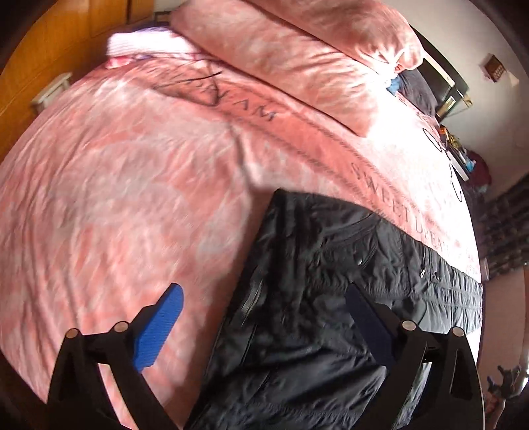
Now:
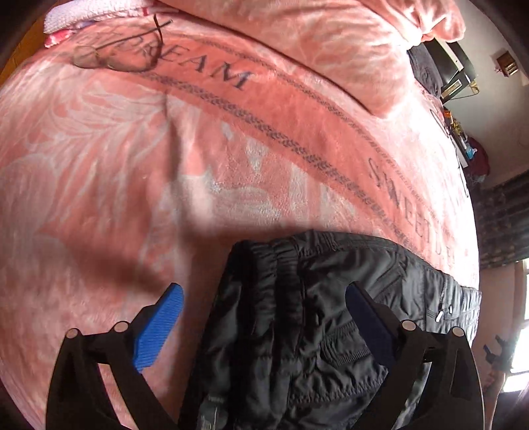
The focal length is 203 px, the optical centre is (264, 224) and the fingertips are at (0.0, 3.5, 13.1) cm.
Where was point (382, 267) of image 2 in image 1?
[358, 215]
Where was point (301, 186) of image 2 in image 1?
[307, 174]
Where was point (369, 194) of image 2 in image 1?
[350, 181]
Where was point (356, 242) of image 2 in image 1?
[340, 202]
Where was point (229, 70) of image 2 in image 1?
[263, 110]
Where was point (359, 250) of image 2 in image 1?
[341, 204]
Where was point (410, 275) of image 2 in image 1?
[383, 227]
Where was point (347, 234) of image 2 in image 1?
[335, 199]
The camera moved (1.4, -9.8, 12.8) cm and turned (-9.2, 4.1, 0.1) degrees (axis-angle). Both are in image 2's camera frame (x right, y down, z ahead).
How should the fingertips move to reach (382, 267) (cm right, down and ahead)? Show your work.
Match in image 1: (358, 215)
Lens distortion: too large to triangulate
Depth ≈ 16.1 cm
Right of the camera ≈ 10.9 cm
Down from the camera ≈ 3.9 cm
Offset = (right, down, depth) − fingertips = (10.9, 3.9, 16.1) − (0.0, 3.5, 13.1) = (10.9, 0.4, 3.0) cm
Would closing now pinch that exact spot? no
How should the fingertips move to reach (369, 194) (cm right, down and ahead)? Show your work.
Match in image 1: (350, 181)
Lens distortion: noticeable, but triangulation still works here
Without the rotation = (350, 181) rotated by (9.2, -4.1, -0.1) degrees = (337, 147)
Shift in y = 147 − 194 = -47 px
Pixels from centre = 147 − 224 = -77 px
Depth = (focal length × move down − pixels from centre × move ahead) / shift = (203 × (-9.8) − (-77) × 12.8) / (-47) = (-1989.4 − (-985.6)) / (-47) = -1003.8 / (-47) = 21.4 cm
Right of the camera ≈ 12.4 cm
Down from the camera ≈ -3.5 cm
Offset = (right, down, depth) − fingertips = (12.4, -3.5, 21.4) − (0.0, 3.5, 13.1) = (12.4, -7.0, 8.3) cm
Would closing now pinch that exact spot? no
